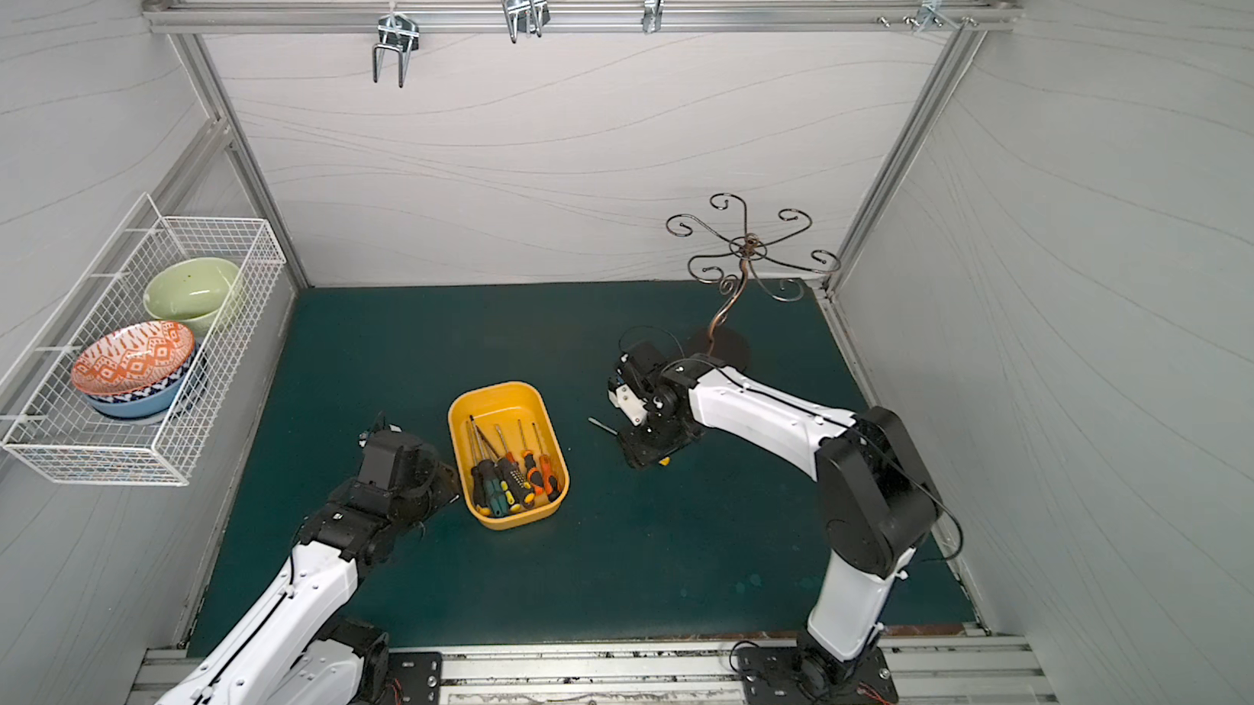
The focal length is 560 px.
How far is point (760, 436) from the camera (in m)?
0.589
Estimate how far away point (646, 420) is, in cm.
80.3
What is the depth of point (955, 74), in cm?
88.7
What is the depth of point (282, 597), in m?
0.505
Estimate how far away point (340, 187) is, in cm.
107.1
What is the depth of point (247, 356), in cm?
72.2
